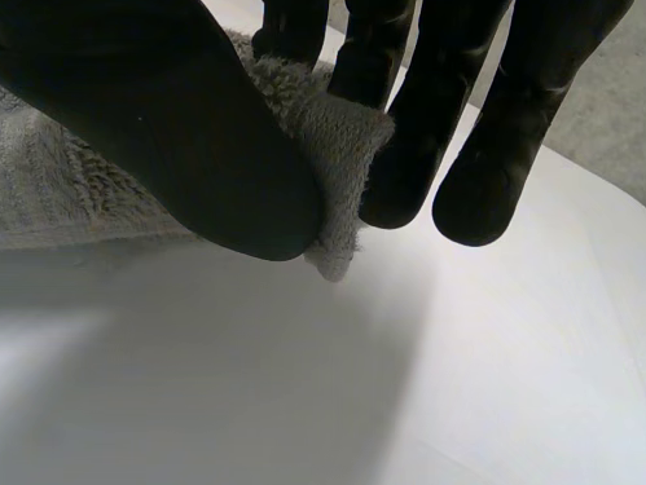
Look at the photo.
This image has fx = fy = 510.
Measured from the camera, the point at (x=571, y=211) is 0.433 m away.
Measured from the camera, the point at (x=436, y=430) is 0.164 m away.
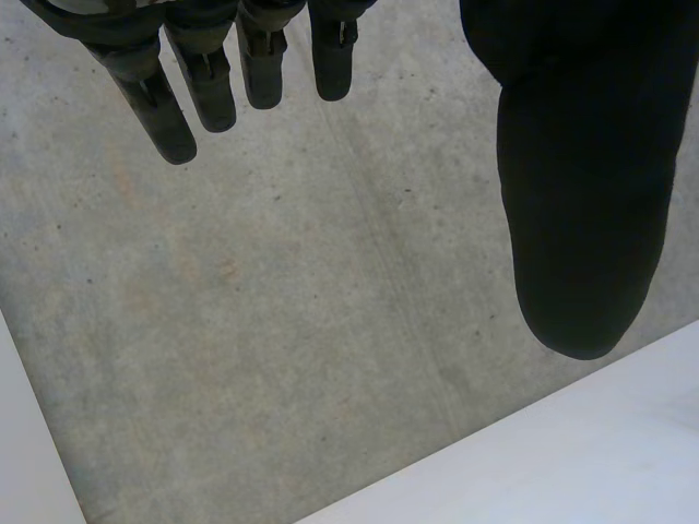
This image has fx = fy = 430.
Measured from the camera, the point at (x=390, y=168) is 0.728 m away.
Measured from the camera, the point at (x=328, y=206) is 0.708 m away.
